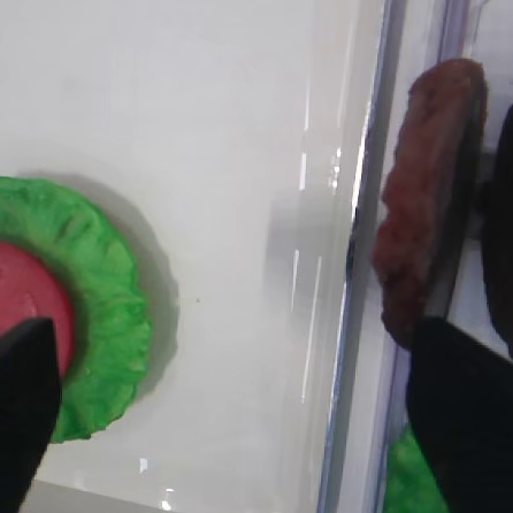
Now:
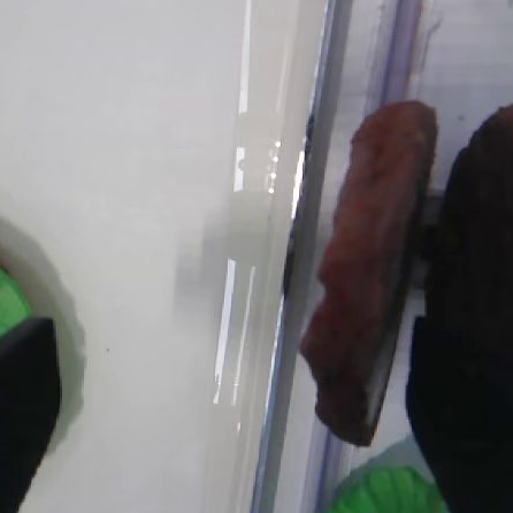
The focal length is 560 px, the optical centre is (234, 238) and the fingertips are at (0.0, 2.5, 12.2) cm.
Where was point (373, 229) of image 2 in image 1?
[427, 156]
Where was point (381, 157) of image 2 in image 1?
[433, 98]
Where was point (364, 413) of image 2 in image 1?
[422, 305]
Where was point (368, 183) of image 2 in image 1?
[423, 120]
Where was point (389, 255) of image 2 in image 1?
[441, 177]
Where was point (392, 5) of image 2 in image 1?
out of view
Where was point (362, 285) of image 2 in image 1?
[419, 201]
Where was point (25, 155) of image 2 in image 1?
[129, 134]
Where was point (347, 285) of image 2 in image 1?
[406, 202]
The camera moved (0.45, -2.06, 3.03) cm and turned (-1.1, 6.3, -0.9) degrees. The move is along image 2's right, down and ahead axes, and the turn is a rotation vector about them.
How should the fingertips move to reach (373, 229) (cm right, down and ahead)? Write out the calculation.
Same point in image 1: (427, 156)
Lens distortion: small
With the camera's turn undone = (427, 156) rotated by (1.1, -6.3, 0.9) degrees = (362, 150)
Disparity in y = 150 - 229 = -79 px
Pixels from centre = 150 - 238 = -88 px
Depth = (focal length * move down - pixels from centre * move ahead) / disparity = (560 * (-2.06) - (-88) * 3.03) / (-79) = (-1153.6 - (-266.64)) / (-79) = -886.96 / (-79) = 11.2 cm
Right of the camera = (x - centre x) * depth / focal length = (373 - 234) * 11.2 / 560 = 2.8 cm
Down from the camera = (y - centre y) * depth / focal length = (229 - 238) * 11.2 / 560 = -0.2 cm
From the fingertips = (right, down, depth) - fingertips = (2.8, -0.2, 11.2) - (0.0, 2.5, 12.2) = (2.8, -2.7, -1.0) cm
Would the fingertips close on that exact spot? no
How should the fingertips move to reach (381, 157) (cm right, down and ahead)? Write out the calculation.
Same point in image 1: (433, 98)
Lens distortion: small
With the camera's turn undone = (433, 98) rotated by (1.1, -6.3, 0.9) degrees = (369, 94)
Disparity in y = 94 - 157 = -63 px
Pixels from centre = 94 - 238 = -144 px
Depth = (focal length * move down - pixels from centre * move ahead) / disparity = (560 * (-2.06) - (-144) * 3.03) / (-63) = (-1153.6 - (-436.32)) / (-63) = -717.28 / (-63) = 11.4 cm
Right of the camera = (x - centre x) * depth / focal length = (381 - 234) * 11.4 / 560 = 3.0 cm
Down from the camera = (y - centre y) * depth / focal length = (157 - 238) * 11.4 / 560 = -1.6 cm
From the fingertips = (right, down, depth) - fingertips = (3.0, -1.6, 11.4) - (0.0, 2.5, 12.2) = (3.0, -4.1, -0.8) cm
Would the fingertips close on that exact spot? no
